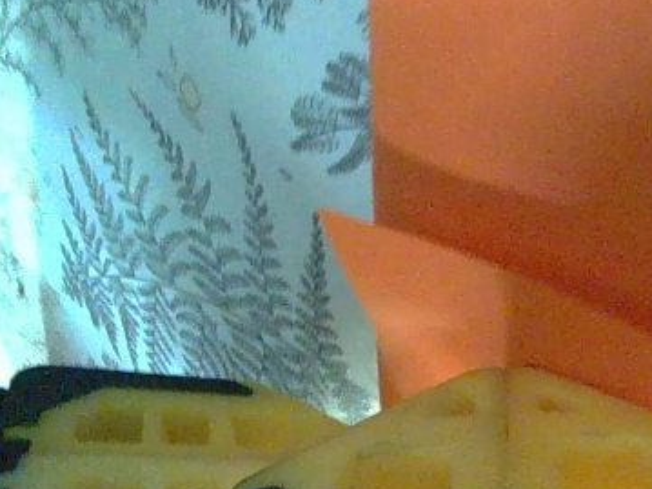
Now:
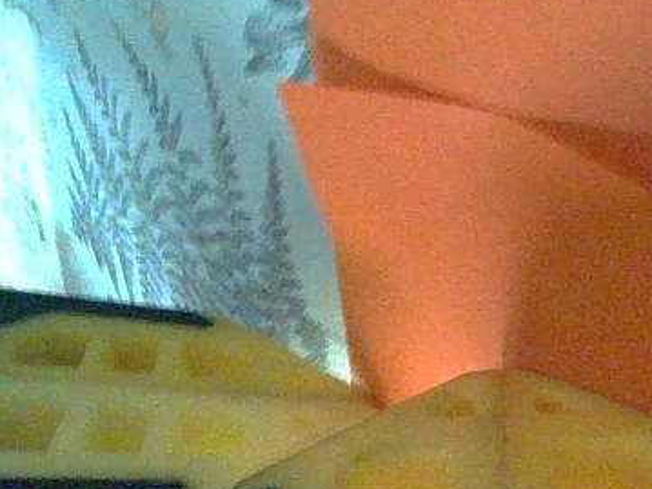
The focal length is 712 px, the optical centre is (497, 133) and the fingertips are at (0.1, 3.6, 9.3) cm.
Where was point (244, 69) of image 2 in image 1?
[289, 146]
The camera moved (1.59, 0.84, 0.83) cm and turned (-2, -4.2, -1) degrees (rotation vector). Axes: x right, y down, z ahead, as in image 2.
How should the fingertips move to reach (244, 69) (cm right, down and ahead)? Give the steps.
In image 1: (289, 146)
Lens distortion: small
With the camera's turn undone = (289, 146) rotated by (2, 4.2, 1) degrees = (345, 118)
Disparity in x = 345 - 244 = 101 px
Pixels from centre = 345 - 497 = -152 px
Depth = (focal length × move right - pixels from centre × move ahead) / disparity = (712 × 1.59 - (-152) × 0.83) / 101 = (1132.08 - (-126.16)) / 101 = 1258.24 / 101 = 12.5 cm
Right of the camera = (x - centre x) × depth / focal length = (244 - 497) × 12.5 / 712 = -4.4 cm
Down from the camera = (y - centre y) × depth / focal length = (69 - 133) × 12.5 / 712 = -1.1 cm
Offset = (right, down, depth) - fingertips = (-4.4, -1.1, 12.5) - (0.1, 3.6, 9.3) = (-4.5, -4.7, 3.2) cm
Between the fingers? no
